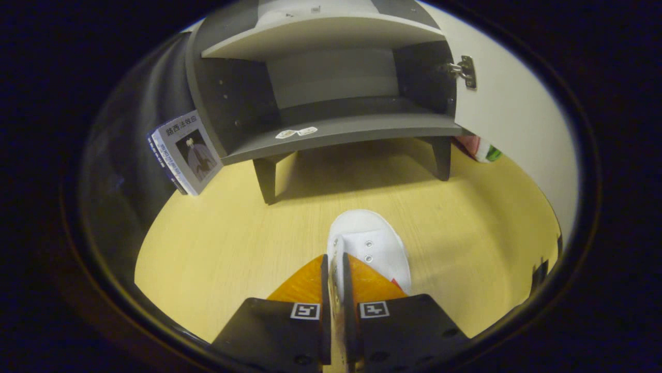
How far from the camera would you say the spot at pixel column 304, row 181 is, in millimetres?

325 millimetres

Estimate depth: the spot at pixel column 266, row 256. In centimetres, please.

21.2 centimetres

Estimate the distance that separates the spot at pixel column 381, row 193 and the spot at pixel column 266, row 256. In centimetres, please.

21.3 centimetres

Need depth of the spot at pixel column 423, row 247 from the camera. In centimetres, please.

19.0 centimetres

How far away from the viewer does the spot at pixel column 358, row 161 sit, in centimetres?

35.4 centimetres

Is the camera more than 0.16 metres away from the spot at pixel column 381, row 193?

Yes

